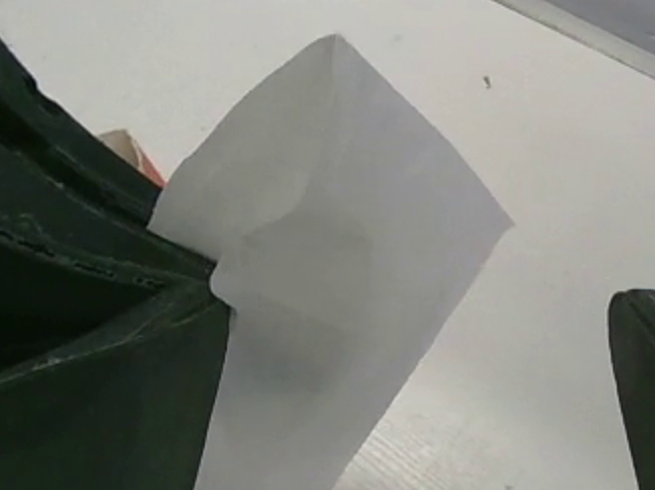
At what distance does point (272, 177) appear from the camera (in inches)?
5.73

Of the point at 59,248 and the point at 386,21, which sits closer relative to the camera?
the point at 59,248

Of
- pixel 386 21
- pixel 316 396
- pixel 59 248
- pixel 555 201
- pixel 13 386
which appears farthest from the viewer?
pixel 386 21

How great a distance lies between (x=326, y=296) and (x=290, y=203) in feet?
0.08

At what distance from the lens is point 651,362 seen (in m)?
0.12

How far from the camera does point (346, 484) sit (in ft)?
1.67

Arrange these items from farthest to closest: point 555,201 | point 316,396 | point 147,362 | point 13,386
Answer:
1. point 555,201
2. point 316,396
3. point 147,362
4. point 13,386

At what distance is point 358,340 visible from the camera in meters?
0.17

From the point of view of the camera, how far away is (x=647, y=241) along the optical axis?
531mm

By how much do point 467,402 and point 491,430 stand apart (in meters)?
0.02

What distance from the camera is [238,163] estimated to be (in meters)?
0.15

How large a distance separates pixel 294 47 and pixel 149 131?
135mm

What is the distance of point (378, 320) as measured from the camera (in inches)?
6.71

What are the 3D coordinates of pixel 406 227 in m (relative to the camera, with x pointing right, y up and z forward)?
(0.017, 0.004, 0.162)

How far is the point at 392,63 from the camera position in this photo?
62.9 cm

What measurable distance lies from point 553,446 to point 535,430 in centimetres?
1.5

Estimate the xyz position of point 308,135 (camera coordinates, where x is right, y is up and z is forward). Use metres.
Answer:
(-0.003, 0.020, 0.142)

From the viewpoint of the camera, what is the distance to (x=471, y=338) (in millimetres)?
530

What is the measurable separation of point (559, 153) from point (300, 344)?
1.474ft

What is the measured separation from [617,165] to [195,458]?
0.49 m

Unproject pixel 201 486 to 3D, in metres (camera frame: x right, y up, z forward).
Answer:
(-0.026, -0.051, 0.176)

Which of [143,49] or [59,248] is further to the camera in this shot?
[143,49]

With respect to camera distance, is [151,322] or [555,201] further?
[555,201]
